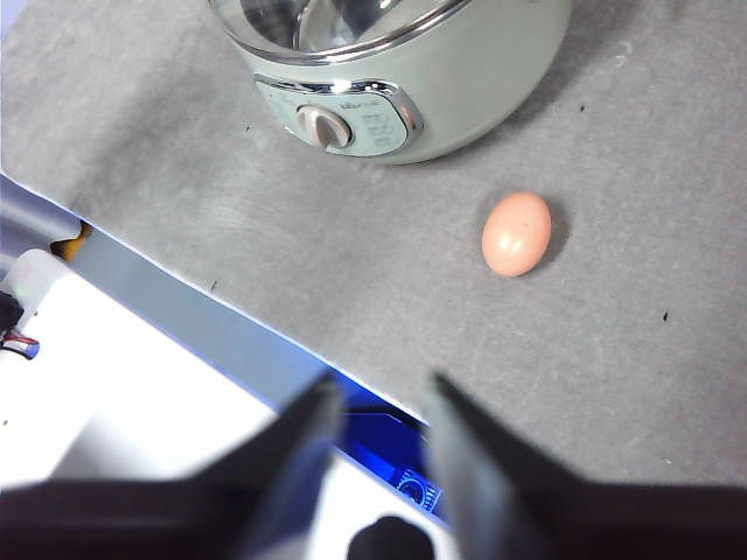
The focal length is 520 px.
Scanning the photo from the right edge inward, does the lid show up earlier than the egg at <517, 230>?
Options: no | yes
no

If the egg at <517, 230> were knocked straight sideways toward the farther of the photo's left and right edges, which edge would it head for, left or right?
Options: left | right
left

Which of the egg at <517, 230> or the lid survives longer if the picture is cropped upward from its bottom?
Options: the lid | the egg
the lid

